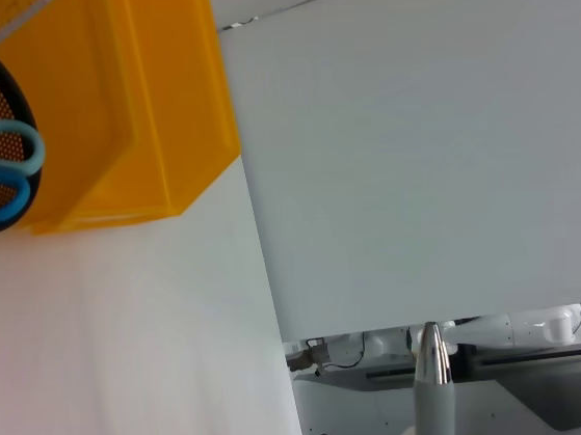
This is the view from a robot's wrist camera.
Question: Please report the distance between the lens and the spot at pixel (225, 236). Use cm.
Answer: 68.2

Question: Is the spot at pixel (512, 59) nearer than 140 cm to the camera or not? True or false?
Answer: true

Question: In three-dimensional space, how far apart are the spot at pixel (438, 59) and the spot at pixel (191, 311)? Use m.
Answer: 0.388

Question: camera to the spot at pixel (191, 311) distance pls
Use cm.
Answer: 58.2

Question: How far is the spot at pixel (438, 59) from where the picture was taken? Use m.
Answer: 0.710

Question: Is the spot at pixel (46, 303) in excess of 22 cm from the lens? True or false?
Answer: true

